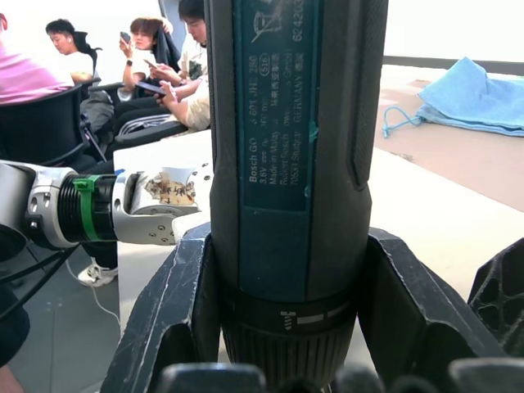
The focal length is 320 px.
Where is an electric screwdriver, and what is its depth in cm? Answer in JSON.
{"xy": [295, 65], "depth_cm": 5.7}
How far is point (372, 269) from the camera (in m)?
0.07
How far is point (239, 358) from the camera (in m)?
0.08
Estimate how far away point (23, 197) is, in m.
0.25
